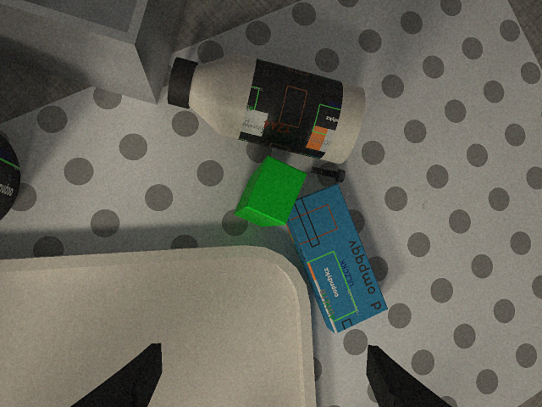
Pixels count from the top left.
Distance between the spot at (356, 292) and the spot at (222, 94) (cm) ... 16 centimetres
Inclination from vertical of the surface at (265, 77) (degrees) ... 74°
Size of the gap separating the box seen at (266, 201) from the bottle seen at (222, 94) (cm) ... 2 centimetres
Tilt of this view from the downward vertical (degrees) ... 10°
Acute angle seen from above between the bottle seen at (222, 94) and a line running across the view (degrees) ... 12°
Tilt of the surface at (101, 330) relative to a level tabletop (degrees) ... 0°
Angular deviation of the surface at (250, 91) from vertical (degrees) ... 81°
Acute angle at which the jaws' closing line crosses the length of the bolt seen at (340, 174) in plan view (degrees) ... 10°
